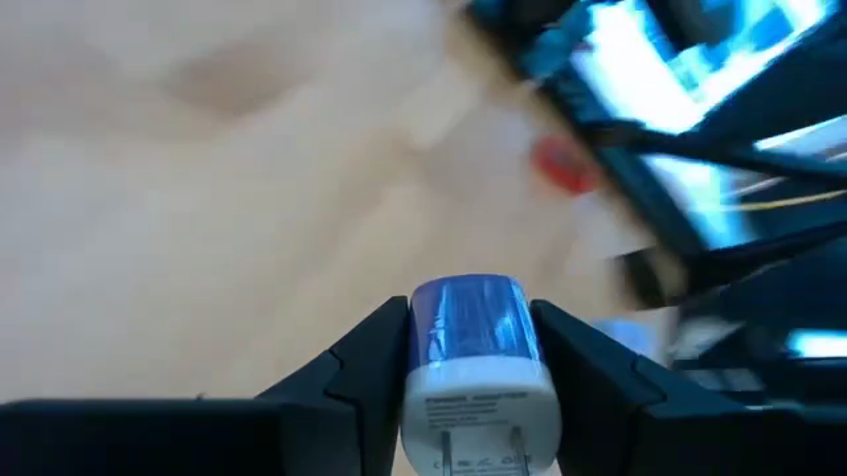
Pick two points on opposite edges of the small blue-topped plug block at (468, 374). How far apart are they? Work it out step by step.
Actual size ≈ 2.6 cm
Edges: (408, 374), (549, 374)
Size in the image = 549 - 408 = 141 px
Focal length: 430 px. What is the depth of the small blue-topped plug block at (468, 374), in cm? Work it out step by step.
Depth = focal length · actual size / size in the image = 430 · 2.6 / 141 = 7.9 cm
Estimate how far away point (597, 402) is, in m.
0.07
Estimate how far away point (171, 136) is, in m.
0.23
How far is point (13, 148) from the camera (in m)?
0.19
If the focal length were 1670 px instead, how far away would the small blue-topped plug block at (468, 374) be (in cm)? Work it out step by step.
Depth = focal length · actual size / size in the image = 1670 · 2.6 / 141 = 30.8 cm
